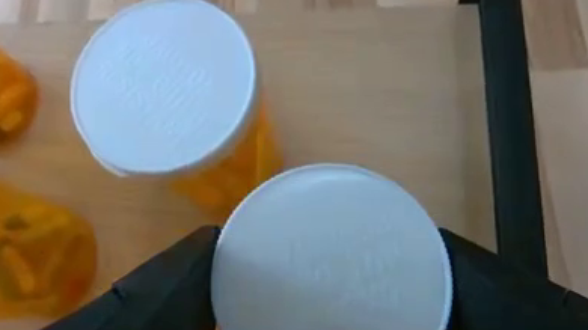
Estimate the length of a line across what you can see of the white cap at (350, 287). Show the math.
True size ≈ 4.4 cm
Edges: (211, 287), (451, 287)
Size in pixels = 451 − 211 = 240 px
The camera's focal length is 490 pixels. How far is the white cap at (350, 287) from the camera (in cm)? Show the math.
Depth = focal length × true size ÷ size in pixels = 490 × 4.4 ÷ 240 = 9.0 cm
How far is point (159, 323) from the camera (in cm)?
6.7
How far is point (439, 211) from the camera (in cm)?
16.3
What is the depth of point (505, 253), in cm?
12.6
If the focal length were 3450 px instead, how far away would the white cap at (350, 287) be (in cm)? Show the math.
Depth = focal length × true size ÷ size in pixels = 3450 × 4.4 ÷ 240 = 63.3 cm
